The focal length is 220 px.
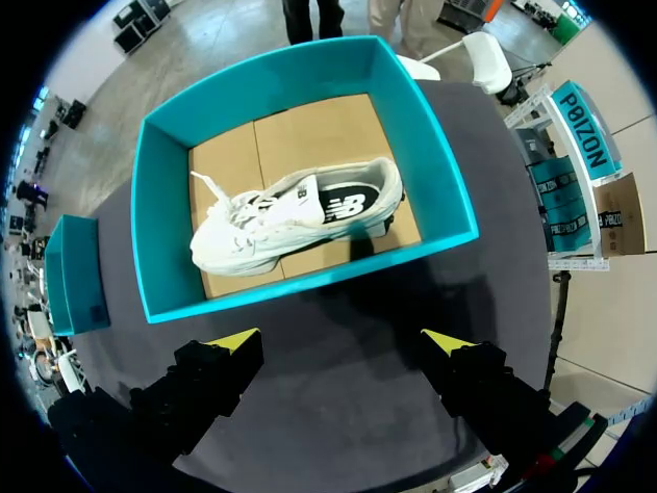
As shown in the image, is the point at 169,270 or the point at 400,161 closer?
the point at 169,270

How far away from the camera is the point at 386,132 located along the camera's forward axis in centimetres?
31.0

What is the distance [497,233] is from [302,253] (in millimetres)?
338

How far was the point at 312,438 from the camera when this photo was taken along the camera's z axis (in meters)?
0.297

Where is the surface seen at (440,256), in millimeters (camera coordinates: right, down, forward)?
(174, 14, 309)

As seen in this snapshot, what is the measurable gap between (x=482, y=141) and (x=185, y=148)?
1.887 ft

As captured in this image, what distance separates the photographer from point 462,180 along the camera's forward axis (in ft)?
0.577

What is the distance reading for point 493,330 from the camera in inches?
11.57

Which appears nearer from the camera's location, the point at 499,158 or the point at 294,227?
the point at 294,227

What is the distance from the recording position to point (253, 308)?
317 millimetres

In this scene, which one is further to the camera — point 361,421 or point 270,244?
point 361,421

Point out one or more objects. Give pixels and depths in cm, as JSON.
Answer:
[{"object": "white shoe", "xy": [291, 230], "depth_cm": 20.6}]

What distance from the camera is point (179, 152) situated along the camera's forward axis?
12.08 inches

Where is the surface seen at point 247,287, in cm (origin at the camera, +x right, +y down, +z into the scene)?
(-12.4, 6.1, 31.3)

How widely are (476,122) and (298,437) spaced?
722 mm

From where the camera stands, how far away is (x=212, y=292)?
1.038 ft

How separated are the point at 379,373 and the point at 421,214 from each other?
25.4cm

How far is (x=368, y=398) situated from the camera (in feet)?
0.980
